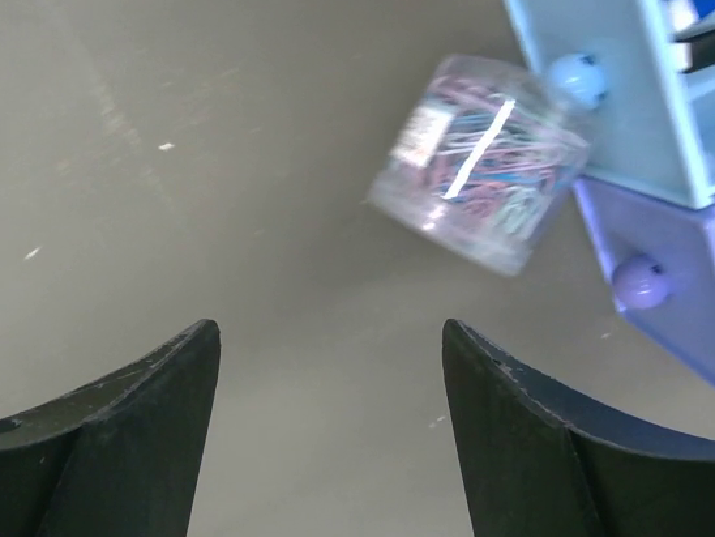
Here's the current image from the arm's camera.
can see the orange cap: no
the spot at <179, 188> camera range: 198mm
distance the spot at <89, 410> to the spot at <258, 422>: 156mm
